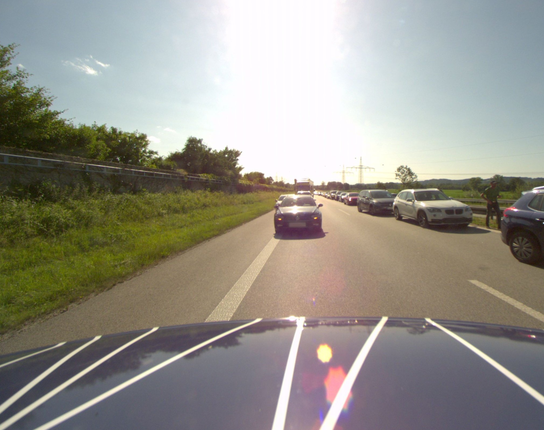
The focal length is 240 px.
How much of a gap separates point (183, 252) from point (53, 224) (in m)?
3.77

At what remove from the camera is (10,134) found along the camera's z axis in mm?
8682

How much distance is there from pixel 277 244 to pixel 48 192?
7650mm

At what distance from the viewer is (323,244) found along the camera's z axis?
7661mm

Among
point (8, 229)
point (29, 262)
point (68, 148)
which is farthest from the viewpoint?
point (68, 148)

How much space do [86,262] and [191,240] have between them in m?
2.73

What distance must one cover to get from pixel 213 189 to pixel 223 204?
2.48m

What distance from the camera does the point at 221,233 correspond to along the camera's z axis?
10.9m

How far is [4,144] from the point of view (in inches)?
358

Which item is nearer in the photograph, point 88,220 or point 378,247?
point 378,247

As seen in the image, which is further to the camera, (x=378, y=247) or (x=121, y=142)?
(x=121, y=142)

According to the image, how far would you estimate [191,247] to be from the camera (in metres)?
8.21

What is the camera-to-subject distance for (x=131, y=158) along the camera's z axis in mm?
15051

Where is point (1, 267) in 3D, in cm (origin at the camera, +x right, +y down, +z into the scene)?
(-567, 107, 613)

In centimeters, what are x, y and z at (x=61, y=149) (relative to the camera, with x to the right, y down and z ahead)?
(-807, -262, 1051)

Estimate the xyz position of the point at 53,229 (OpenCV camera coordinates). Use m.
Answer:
(-6.10, 0.37, 7.88)

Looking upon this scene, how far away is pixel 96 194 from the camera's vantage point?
10770 millimetres

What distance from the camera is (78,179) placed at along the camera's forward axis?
10.3m

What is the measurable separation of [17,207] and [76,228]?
1.40 m

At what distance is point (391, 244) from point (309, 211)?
3.33 meters

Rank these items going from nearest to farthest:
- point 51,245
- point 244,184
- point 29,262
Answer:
point 29,262, point 51,245, point 244,184

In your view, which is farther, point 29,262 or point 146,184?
point 146,184

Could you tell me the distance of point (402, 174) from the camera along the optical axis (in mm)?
61498
